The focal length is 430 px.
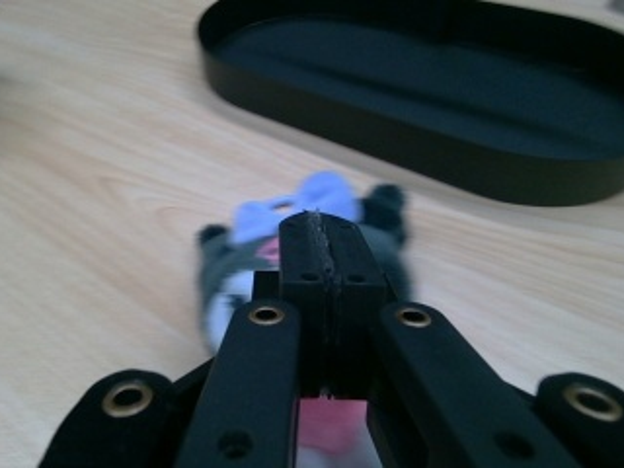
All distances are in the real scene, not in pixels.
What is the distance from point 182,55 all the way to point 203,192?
16.2 centimetres

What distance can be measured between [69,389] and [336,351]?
0.12 metres

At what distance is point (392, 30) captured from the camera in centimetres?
33.2

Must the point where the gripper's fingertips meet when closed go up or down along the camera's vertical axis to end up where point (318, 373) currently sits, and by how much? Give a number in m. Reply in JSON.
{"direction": "down", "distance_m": 0.020}

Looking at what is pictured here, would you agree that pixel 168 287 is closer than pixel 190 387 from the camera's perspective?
No

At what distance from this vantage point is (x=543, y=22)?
28.8 cm

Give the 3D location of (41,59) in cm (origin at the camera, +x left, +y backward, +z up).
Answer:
(21.9, -32.6, 14.2)

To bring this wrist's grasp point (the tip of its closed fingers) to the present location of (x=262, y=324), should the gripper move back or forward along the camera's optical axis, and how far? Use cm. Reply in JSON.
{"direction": "back", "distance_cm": 4.3}

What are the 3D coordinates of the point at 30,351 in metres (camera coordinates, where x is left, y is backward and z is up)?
(0.113, -0.160, -0.047)

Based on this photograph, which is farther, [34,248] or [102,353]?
[34,248]

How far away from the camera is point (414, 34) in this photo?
0.33m

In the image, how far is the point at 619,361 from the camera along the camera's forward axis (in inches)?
6.40

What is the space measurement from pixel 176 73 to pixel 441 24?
0.645 feet

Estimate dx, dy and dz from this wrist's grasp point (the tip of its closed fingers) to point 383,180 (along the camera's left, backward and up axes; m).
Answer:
(-0.037, -0.114, 0.035)

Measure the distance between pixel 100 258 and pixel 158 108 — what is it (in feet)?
0.41

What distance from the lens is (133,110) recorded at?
275 mm

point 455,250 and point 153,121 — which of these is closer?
point 455,250

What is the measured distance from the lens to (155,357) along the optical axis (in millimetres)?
160

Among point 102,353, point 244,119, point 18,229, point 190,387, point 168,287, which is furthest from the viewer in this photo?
point 244,119

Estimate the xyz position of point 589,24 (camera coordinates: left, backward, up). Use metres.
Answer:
(-0.172, -0.275, 0.130)

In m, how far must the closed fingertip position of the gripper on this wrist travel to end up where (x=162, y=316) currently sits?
0.09

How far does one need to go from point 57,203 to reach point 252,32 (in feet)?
0.69

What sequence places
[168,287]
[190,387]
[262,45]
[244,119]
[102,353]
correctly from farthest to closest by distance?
[262,45] > [244,119] > [168,287] > [102,353] > [190,387]

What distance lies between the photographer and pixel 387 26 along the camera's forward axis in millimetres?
333

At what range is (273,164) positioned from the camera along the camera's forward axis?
0.775 feet

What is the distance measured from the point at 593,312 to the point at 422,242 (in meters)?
0.07

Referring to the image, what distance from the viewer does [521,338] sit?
0.551 feet
